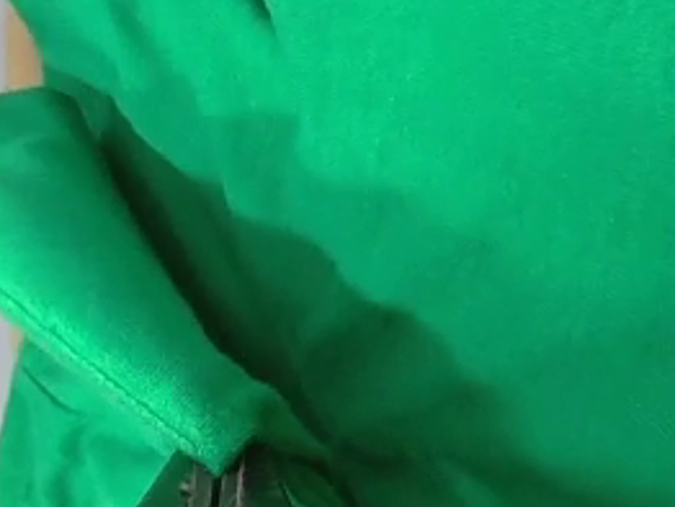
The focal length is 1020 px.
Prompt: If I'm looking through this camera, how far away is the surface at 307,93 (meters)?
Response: 0.176

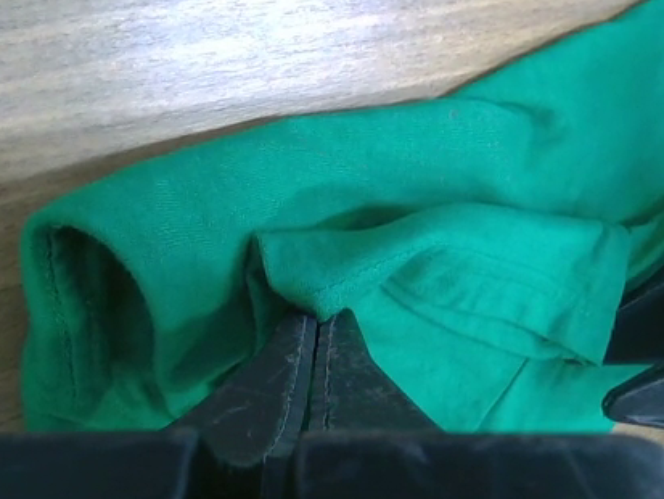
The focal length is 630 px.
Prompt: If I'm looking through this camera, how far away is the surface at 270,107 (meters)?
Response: 0.161

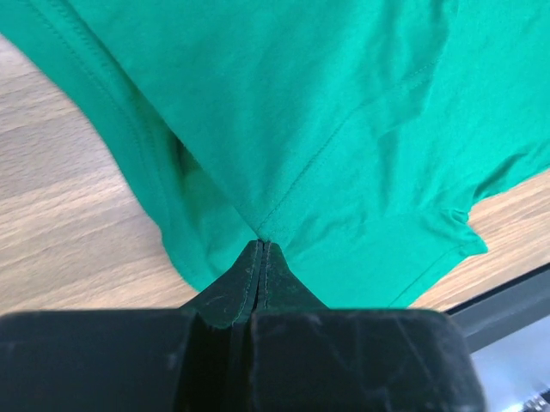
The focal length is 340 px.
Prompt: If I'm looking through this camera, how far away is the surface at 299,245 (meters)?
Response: 0.248

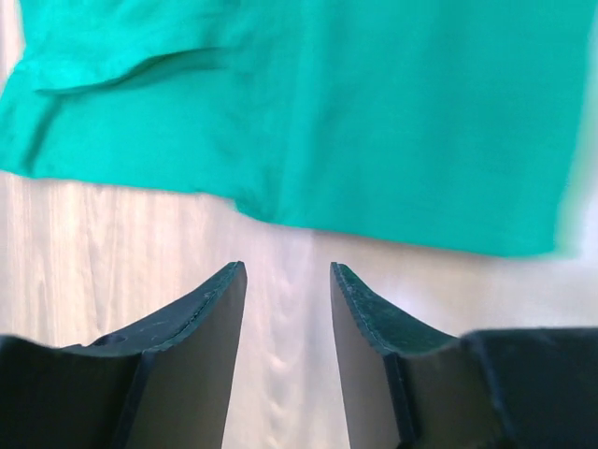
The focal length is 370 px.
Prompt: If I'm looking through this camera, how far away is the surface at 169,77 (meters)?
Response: 0.241

